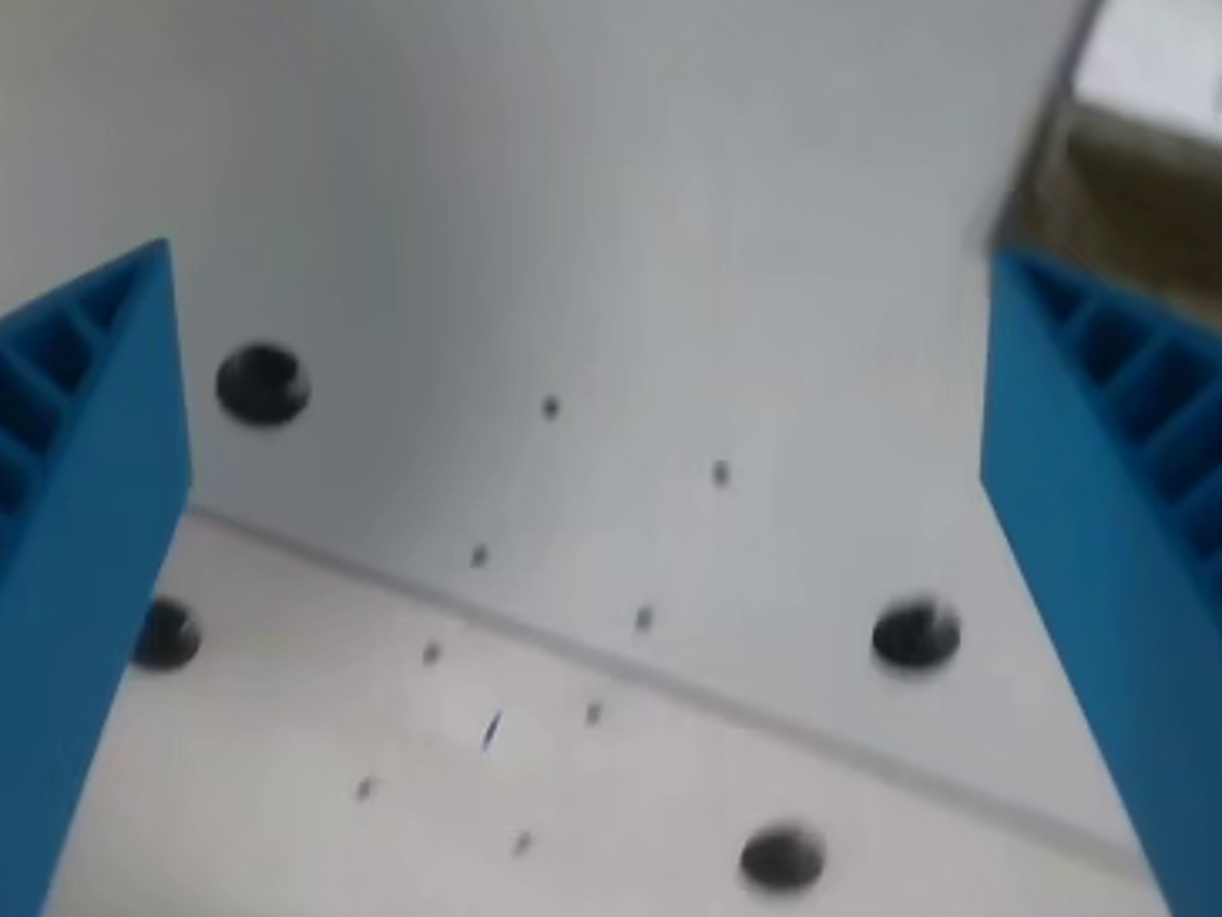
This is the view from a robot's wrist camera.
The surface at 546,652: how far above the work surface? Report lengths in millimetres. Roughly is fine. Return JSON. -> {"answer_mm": 0}
